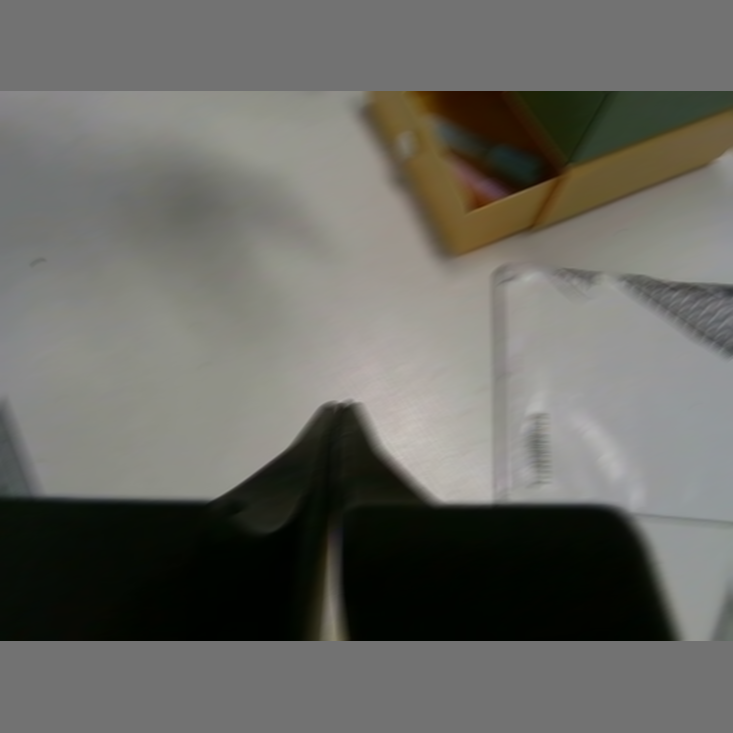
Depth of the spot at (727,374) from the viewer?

approximately 37.7 cm

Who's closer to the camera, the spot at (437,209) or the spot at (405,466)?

the spot at (405,466)

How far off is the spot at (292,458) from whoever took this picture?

approximately 10.0 cm

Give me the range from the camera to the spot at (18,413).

approximately 35.5 cm

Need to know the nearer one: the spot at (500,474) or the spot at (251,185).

the spot at (500,474)

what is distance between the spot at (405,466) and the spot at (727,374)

approximately 25.1 cm

